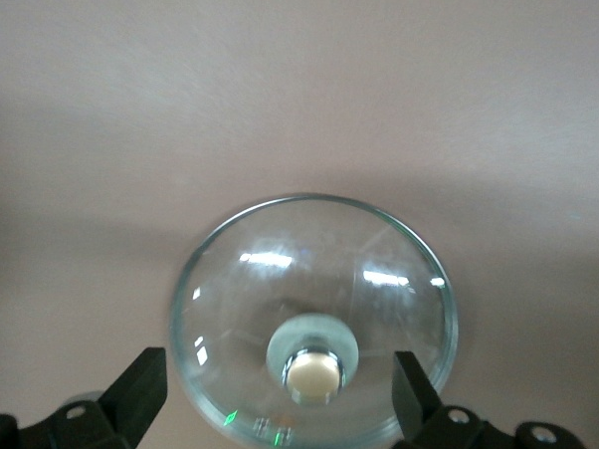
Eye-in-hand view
### How far off is the lid near column 310, row 271 from whoever took this picture?
A. 31.5 cm B. 60.1 cm C. 16.5 cm
A

### How far does the spot at pixel column 106, row 324 lie from the point of view of this shot?
A. 9.4 cm B. 17.6 cm C. 5.0 cm D. 33.0 cm
D

### What distance separates the spot at pixel column 416, row 375 from the camera?
A. 12.9 cm B. 22.3 cm
A

### Does the knob near column 312, row 373 fall at a range of less than 40 cm from the camera?
A. Yes B. No
A

### Where along the depth axis is the spot at pixel column 316, row 116, counting from the camera?
A. 7.7 cm B. 28.9 cm C. 14.9 cm
B

### If I'm looking through this camera, how far away is the spot at pixel column 114, row 21?
A. 18.6 cm B. 27.7 cm
B

### Camera-to-spot at pixel column 534, row 210 range?
A. 62.1 cm B. 261.4 cm C. 30.3 cm D. 127.4 cm
C

### How much distance separates the camera from the spot at pixel column 262, row 214?
A. 30.5 cm B. 59.8 cm
A

